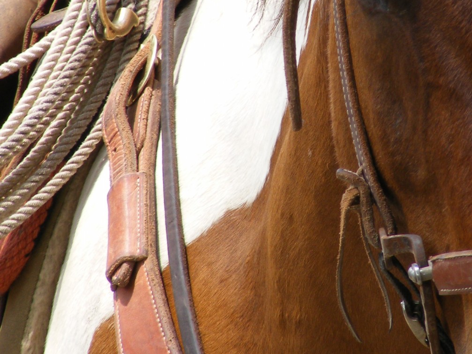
Question: Estimate depth: the leather keeper loop at (127,226).
Answer: ~119.0 centimetres

Question: How much length does the leather keeper loop at (127,226) have?
Answer: ~9.7 centimetres

